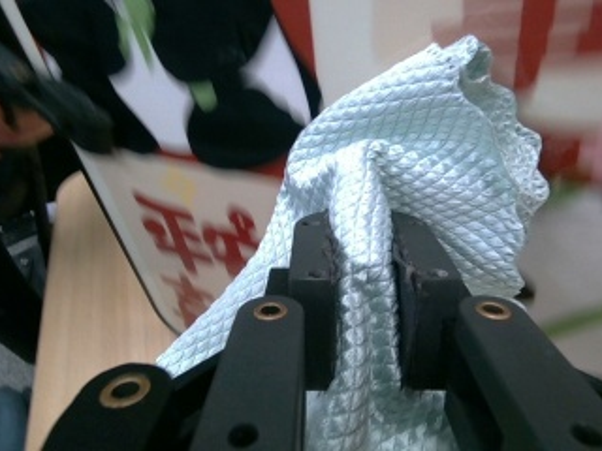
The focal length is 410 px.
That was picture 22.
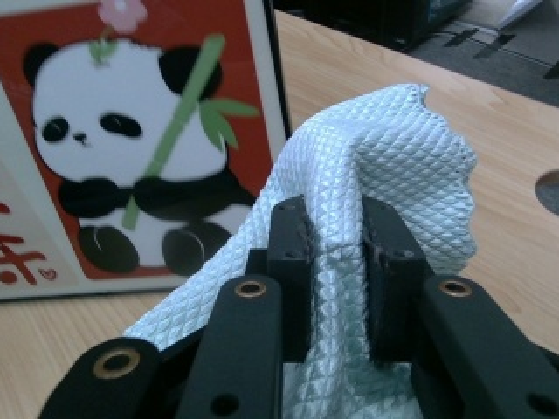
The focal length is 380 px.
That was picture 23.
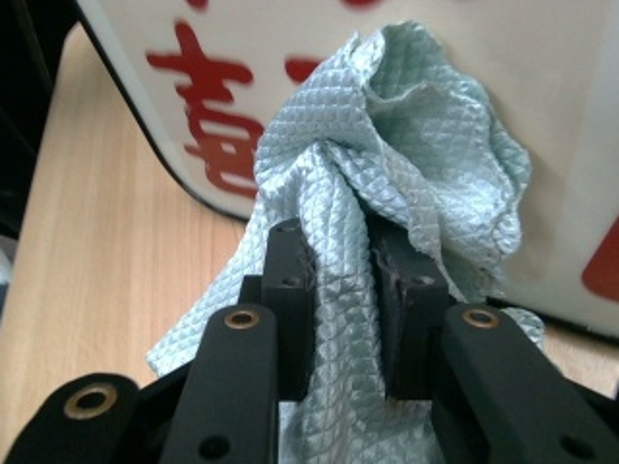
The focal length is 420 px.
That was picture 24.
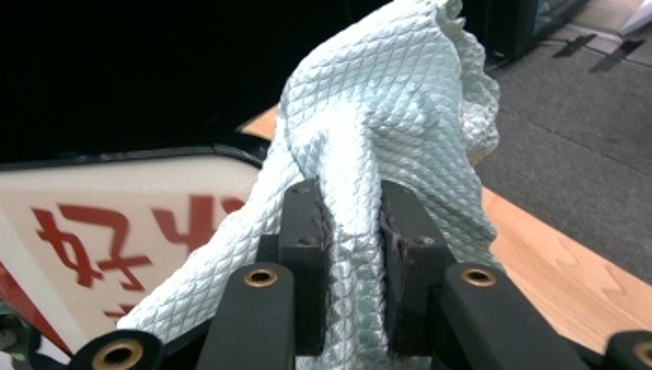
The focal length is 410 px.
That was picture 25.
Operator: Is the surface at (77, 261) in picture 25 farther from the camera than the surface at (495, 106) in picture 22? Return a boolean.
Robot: true
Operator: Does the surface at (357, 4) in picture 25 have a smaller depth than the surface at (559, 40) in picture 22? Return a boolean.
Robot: false
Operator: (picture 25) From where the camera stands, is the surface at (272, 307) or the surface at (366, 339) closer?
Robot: the surface at (272, 307)
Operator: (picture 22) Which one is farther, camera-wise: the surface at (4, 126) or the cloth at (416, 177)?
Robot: the surface at (4, 126)
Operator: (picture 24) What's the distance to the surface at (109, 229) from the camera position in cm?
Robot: 19.8 cm
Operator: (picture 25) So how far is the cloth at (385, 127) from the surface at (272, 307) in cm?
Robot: 5.5 cm
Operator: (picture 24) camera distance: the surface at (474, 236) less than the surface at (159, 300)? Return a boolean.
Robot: true
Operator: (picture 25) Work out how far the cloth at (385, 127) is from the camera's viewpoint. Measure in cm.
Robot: 9.9 cm
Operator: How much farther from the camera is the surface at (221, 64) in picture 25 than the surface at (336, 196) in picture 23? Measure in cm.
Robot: 114.1 cm
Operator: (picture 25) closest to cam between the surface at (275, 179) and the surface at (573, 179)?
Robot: the surface at (275, 179)
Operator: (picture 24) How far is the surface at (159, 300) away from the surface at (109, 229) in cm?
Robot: 5.7 cm
